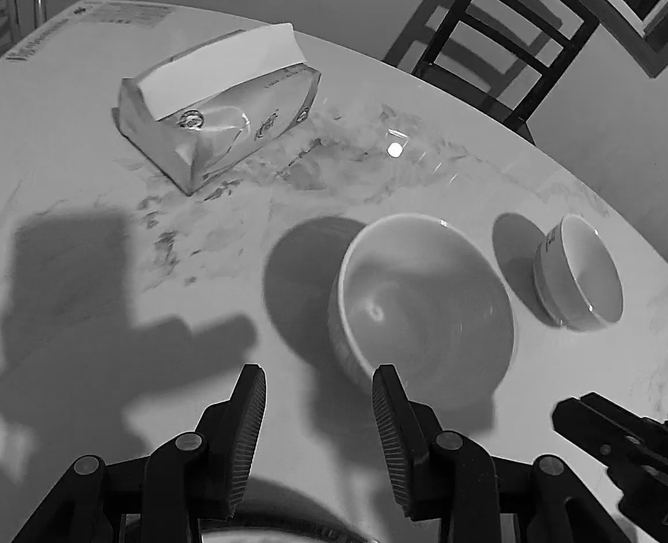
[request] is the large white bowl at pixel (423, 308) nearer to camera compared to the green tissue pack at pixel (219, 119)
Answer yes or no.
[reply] no
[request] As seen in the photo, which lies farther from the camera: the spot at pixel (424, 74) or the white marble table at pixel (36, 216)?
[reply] the spot at pixel (424, 74)
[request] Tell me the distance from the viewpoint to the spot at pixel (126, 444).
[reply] 15.2cm
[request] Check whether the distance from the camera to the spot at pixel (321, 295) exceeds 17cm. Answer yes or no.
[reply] yes
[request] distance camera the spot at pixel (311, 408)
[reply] 19.6cm
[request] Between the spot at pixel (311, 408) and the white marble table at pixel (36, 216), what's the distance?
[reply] 23.2cm
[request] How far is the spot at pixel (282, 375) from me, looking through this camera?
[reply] 19.9cm
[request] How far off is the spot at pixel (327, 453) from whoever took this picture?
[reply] 18.7cm
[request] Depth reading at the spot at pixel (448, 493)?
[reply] 6.3cm
